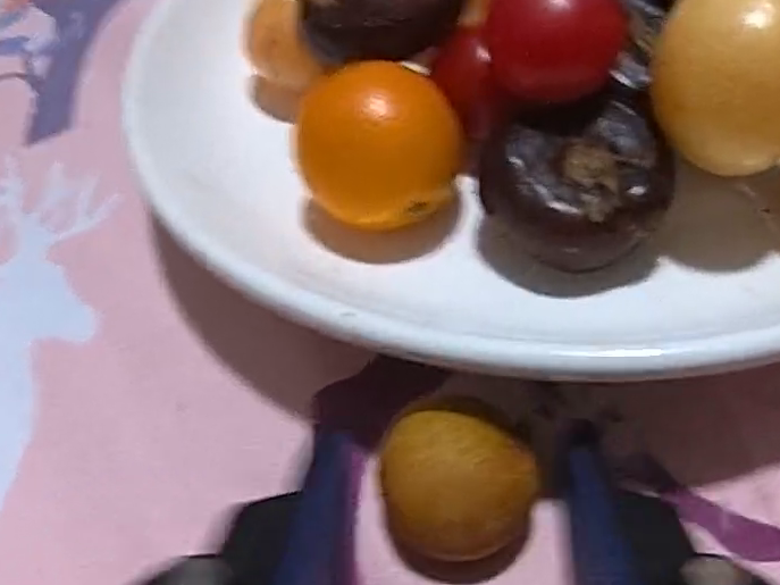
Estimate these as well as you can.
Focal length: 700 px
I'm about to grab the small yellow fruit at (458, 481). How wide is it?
0.026 metres
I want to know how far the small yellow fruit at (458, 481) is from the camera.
0.106 metres
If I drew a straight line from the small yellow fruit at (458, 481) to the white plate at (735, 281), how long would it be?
0.072 metres
